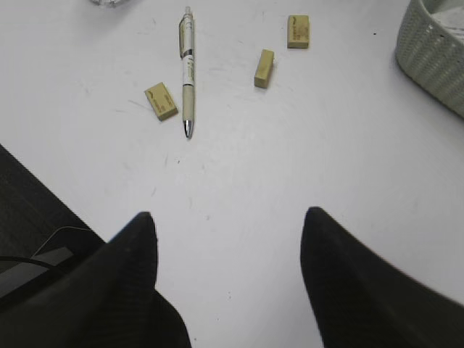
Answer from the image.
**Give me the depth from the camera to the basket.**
299 millimetres

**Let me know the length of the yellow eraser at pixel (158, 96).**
35 millimetres

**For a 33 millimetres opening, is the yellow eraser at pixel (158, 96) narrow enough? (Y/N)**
Y

